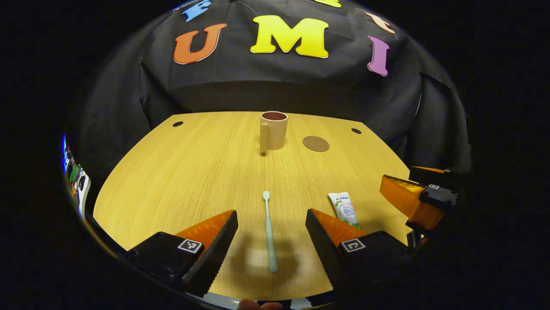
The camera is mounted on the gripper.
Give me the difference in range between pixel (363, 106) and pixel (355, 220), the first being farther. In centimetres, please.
36.7
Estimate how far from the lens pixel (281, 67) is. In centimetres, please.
44.8
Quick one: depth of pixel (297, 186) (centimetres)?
28.9
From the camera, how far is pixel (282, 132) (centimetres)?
36.2
